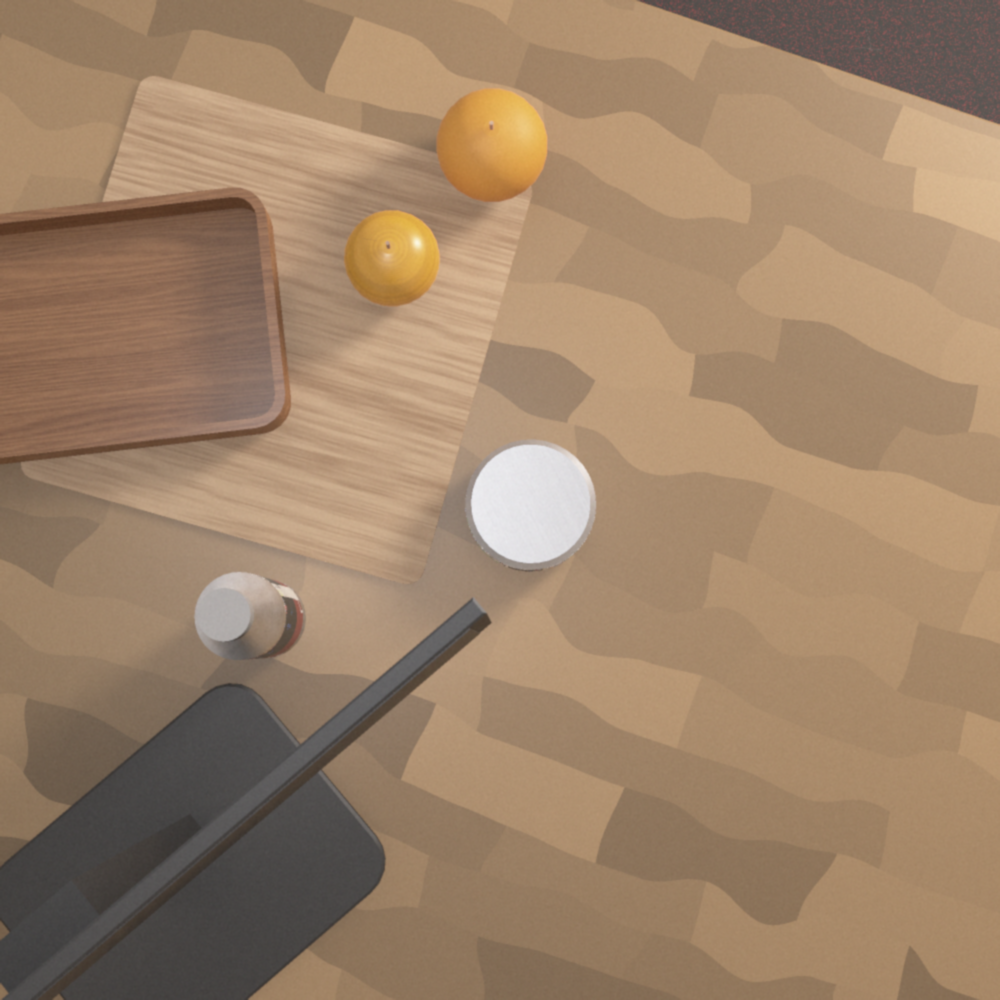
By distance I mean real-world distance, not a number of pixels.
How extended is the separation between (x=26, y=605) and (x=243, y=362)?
0.712 ft

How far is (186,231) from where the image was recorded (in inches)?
39.86

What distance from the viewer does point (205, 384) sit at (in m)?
1.003

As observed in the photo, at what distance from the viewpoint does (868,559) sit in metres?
0.997

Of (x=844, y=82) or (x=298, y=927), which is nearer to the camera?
(x=298, y=927)

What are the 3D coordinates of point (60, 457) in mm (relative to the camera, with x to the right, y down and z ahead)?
(-295, -29, 1000)

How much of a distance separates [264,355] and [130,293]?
0.331 feet

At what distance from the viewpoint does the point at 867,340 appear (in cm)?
101.1

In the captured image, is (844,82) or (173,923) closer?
(173,923)

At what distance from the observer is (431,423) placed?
1.003 metres

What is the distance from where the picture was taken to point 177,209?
3.284 ft

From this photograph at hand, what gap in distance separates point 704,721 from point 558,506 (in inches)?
6.85

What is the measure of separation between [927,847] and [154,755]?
511 millimetres

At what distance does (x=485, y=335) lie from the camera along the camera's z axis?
1.009 metres

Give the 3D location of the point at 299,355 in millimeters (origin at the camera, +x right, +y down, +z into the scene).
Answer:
(-136, -98, 1007)

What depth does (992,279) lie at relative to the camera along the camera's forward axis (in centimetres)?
101.4
